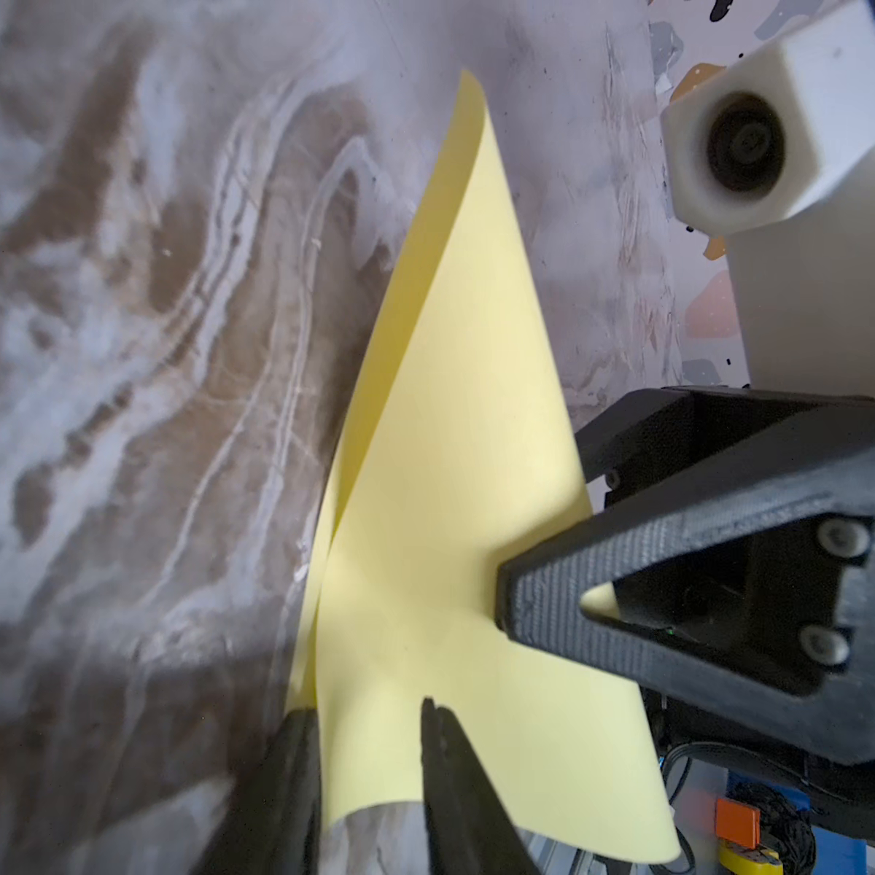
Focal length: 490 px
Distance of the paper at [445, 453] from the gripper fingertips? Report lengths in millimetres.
53 mm.
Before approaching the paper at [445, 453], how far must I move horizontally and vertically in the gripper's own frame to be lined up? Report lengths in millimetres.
Right 15 mm, up 43 mm.
